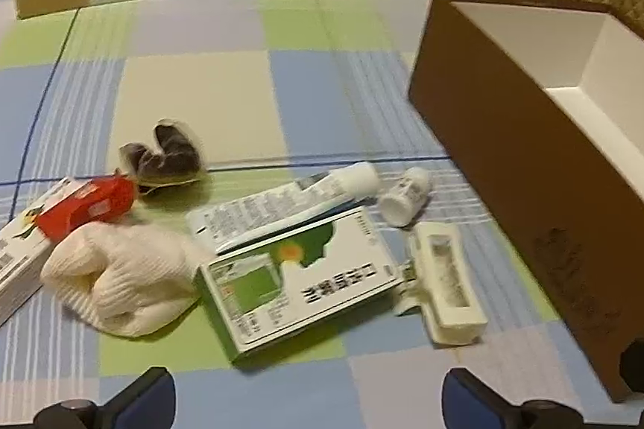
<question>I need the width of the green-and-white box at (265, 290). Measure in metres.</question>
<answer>It measures about 0.054 metres.</answer>
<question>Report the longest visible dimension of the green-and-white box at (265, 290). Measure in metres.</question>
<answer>I'd guess 0.114 metres.</answer>
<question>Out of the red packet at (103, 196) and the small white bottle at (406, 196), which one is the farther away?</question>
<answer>The small white bottle is more distant.</answer>
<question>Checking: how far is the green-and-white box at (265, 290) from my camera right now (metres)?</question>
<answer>The depth is 0.307 metres.</answer>
